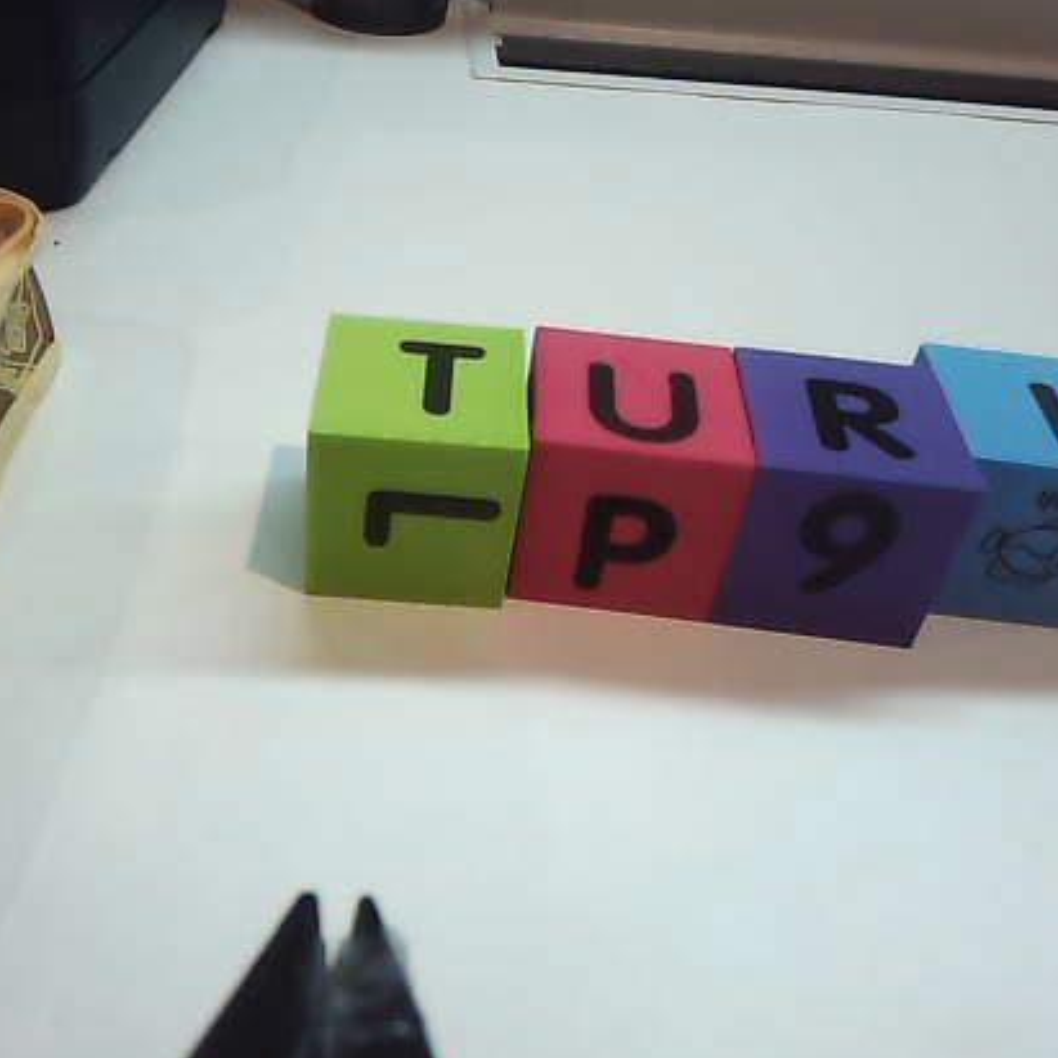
Q1. To back away from the purple block located at 868,490, should the gripper move toward the left or right side of the image?
A1. left

Q2. Compared with the purple block located at 868,490, which side edge of the frame is the red block located at 644,459 closer to, left or right?
A2. left

